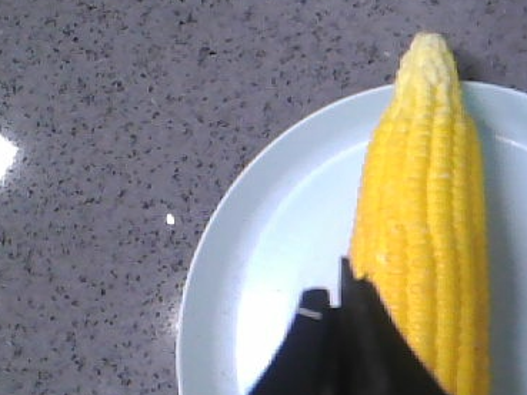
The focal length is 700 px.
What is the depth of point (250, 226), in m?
0.274
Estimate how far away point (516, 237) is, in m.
0.257
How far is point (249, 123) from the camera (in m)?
0.301
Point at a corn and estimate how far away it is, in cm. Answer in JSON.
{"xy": [417, 243], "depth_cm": 22.1}
